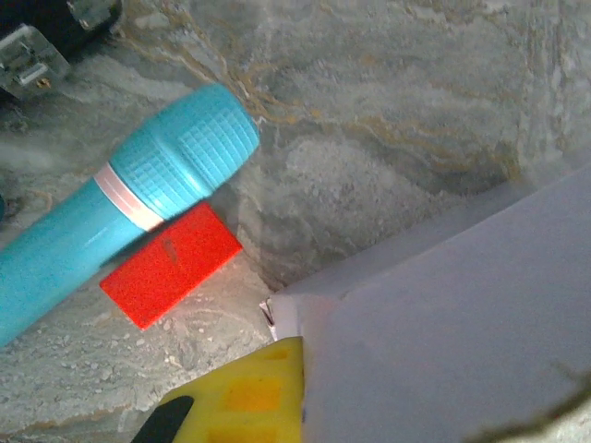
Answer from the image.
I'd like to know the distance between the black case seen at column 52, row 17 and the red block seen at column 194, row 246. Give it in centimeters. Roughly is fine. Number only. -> 11
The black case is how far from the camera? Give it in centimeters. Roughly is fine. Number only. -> 14
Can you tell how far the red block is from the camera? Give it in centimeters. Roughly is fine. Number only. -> 17
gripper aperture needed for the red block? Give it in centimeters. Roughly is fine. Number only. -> 3
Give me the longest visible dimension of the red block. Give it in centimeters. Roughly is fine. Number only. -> 6
